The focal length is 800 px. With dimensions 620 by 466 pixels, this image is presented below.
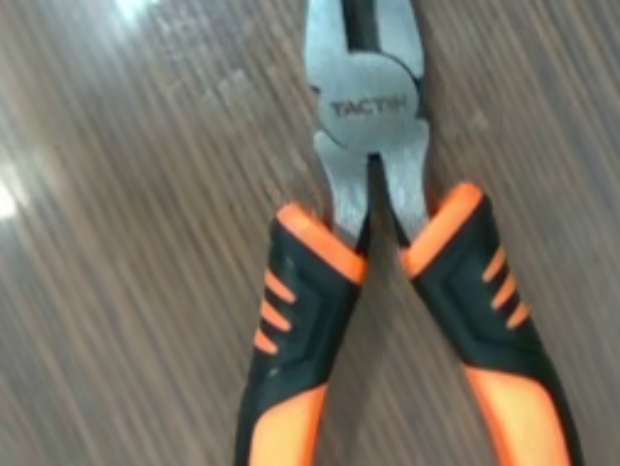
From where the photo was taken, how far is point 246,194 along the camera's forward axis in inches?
5.69

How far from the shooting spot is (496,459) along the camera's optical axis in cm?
14.3

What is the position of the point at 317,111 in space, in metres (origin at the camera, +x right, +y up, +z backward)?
(0.002, 0.021, -0.141)

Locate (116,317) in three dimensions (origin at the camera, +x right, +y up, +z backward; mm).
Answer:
(-35, -16, -151)

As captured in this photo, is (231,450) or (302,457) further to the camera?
(231,450)

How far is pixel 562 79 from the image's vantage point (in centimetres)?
13.4

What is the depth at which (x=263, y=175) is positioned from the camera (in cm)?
14.4

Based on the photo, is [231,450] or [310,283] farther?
[231,450]

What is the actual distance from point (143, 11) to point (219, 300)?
0.05 meters

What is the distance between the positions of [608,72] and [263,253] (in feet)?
0.22

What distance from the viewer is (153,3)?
143 mm

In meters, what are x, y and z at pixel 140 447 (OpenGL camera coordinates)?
(-0.032, -0.041, -0.153)

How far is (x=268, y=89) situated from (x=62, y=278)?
52mm

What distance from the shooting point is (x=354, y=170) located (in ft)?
0.45

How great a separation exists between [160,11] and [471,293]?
7.4cm

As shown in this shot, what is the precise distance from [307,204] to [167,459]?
55 mm

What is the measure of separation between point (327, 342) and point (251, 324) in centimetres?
2.1

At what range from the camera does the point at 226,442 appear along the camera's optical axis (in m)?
0.15

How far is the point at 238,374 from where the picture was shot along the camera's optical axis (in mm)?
149

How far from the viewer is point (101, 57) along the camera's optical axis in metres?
0.15
